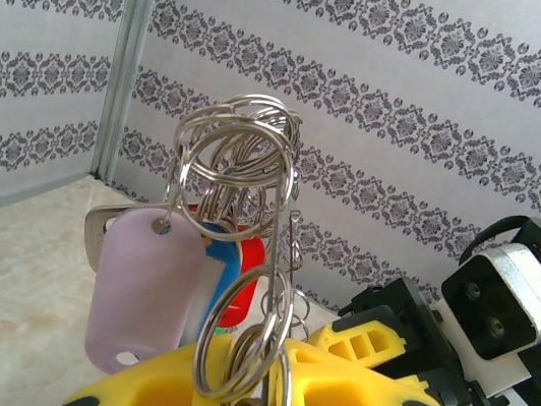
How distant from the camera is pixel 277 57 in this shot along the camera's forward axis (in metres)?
0.704

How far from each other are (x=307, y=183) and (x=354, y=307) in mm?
505

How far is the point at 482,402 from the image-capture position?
195 millimetres

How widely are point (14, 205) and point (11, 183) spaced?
5.2 cm

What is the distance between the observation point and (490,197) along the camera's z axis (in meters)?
0.662

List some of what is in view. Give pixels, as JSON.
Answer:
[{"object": "lilac tag", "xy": [147, 289]}]

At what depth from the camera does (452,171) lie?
669 mm

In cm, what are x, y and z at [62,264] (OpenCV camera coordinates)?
(-30.7, 9.0, 57.0)

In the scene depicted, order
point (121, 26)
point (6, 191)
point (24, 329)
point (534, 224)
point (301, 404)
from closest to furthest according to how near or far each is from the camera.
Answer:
point (301, 404)
point (534, 224)
point (24, 329)
point (6, 191)
point (121, 26)

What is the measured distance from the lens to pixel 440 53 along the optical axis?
62.5 cm

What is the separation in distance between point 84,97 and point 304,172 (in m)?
0.443

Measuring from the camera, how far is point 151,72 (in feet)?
2.592

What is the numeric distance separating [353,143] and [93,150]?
0.543 metres

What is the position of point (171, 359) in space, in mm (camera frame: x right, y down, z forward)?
(-20, 31, 77)

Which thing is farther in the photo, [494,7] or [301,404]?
[494,7]

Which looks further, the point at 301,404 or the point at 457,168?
the point at 457,168

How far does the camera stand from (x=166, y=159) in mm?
836

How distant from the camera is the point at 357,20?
0.647 meters
